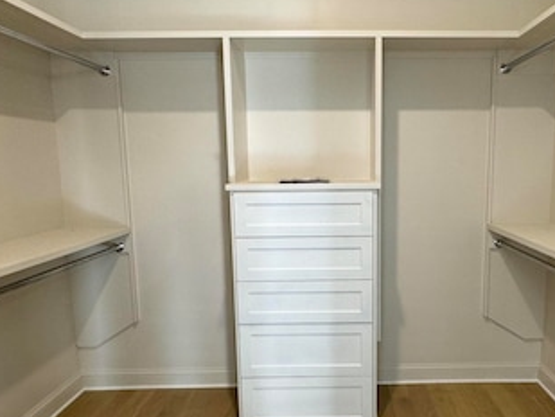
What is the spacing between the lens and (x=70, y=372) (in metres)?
2.65

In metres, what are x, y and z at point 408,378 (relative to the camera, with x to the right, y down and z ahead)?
(0.76, 0.97, 2.49)

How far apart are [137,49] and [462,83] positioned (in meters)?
1.65

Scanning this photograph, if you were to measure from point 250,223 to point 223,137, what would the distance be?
648mm

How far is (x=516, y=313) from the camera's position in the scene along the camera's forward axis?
7.79 feet

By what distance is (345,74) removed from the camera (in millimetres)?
2375

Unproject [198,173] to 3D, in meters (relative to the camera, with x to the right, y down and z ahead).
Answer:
(-0.39, -0.18, 2.56)

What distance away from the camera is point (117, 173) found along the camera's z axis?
2610 mm

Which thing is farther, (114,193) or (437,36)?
(114,193)

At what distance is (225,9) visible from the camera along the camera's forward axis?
2448 millimetres

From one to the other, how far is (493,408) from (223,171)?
186 centimetres

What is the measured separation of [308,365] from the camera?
2.10 metres

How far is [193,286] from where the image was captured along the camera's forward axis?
2624mm

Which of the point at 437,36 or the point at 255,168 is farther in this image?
the point at 255,168

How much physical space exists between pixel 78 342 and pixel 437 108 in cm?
233

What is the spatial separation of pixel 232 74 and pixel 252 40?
7.1 inches

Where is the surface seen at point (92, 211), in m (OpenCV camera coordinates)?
(-0.95, 0.02, 2.65)

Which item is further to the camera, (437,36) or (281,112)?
(281,112)

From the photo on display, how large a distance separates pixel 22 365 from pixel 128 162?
3.55 feet

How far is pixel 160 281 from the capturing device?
104 inches

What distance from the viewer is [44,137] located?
2533 millimetres
